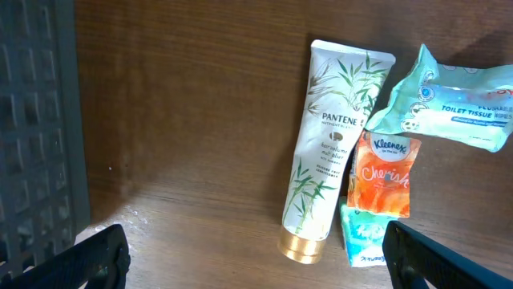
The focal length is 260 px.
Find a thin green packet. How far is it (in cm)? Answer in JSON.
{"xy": [451, 101], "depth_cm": 21.0}
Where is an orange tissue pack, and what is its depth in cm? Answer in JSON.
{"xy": [385, 152], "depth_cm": 23.9}
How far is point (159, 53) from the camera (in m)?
0.274
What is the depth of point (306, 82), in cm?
26.2
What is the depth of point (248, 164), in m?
0.292
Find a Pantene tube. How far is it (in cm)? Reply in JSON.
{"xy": [349, 69], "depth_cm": 23.4}
